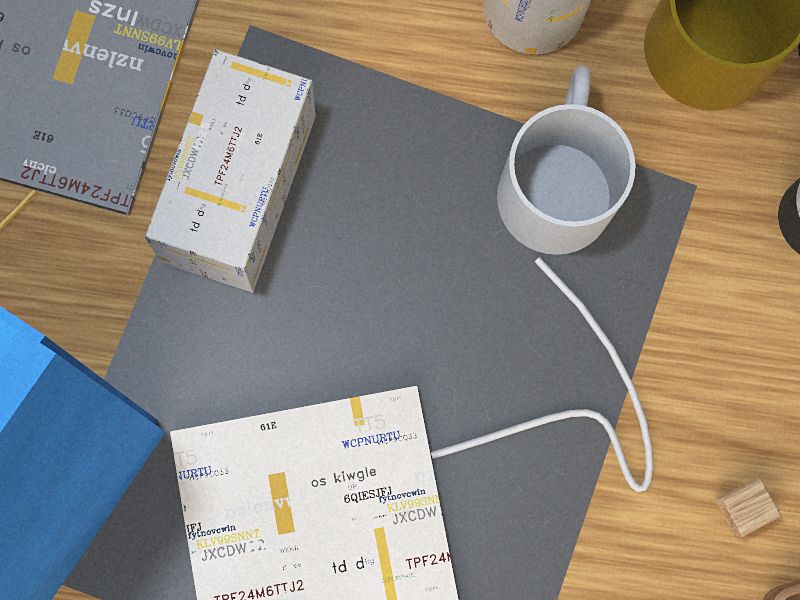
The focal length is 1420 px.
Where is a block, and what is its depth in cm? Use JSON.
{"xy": [748, 507], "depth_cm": 88.1}
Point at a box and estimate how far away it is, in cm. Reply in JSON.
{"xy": [232, 170], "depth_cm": 85.5}
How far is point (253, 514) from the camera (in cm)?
87.8
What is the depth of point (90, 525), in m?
0.850
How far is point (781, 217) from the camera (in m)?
0.928
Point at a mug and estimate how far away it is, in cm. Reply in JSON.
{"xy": [565, 174], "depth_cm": 93.2}
